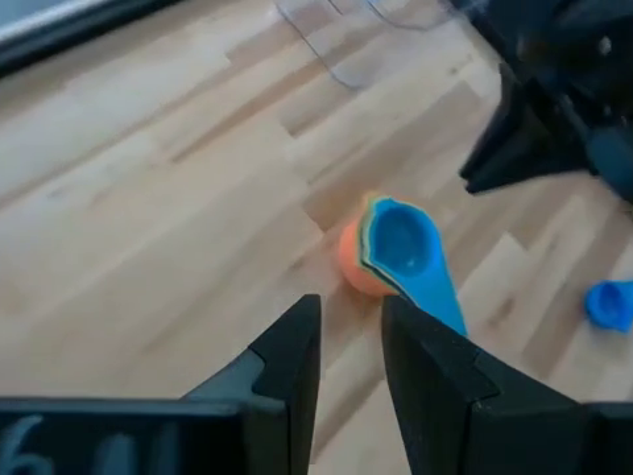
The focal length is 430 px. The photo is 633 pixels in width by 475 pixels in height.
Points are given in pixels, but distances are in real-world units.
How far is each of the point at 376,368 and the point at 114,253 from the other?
245 mm

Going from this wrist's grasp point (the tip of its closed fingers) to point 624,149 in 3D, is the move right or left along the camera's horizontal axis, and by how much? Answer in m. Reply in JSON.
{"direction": "right", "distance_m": 0.133}

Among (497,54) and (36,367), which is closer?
(36,367)

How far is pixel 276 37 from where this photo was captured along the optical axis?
18.34 inches

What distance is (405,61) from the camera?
518 millimetres

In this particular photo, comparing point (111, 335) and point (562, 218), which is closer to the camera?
point (111, 335)

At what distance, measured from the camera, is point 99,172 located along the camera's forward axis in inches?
14.19

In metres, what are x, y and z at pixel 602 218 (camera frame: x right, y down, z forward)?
(0.368, -0.025, 0.545)

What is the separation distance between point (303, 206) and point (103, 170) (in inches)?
7.01

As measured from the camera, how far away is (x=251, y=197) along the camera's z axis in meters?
0.398

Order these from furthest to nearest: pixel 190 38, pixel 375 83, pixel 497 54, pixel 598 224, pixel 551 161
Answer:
pixel 497 54 → pixel 598 224 → pixel 375 83 → pixel 190 38 → pixel 551 161

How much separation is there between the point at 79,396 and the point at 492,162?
1.097 feet

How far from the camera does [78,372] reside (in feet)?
1.019

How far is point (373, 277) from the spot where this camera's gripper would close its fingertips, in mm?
249

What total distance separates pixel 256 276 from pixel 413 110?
0.902ft

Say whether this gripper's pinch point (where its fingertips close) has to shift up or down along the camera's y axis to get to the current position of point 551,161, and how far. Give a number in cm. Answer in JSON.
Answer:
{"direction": "up", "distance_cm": 6.8}

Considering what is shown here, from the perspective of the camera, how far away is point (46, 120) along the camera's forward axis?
14.16 inches

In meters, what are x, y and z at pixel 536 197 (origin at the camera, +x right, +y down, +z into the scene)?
(0.268, -0.049, 0.519)

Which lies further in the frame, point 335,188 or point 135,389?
point 335,188

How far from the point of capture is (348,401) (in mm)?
368

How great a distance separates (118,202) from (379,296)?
244 mm

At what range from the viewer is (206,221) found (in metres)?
0.377

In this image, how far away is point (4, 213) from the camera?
327 millimetres

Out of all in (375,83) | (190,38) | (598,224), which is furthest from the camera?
(598,224)

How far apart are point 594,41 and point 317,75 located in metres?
0.302

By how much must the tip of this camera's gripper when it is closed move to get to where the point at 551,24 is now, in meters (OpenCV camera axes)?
(0.104, -0.123, 0.096)

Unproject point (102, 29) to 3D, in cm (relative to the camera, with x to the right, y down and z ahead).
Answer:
(-19.9, -19.3, 39.6)
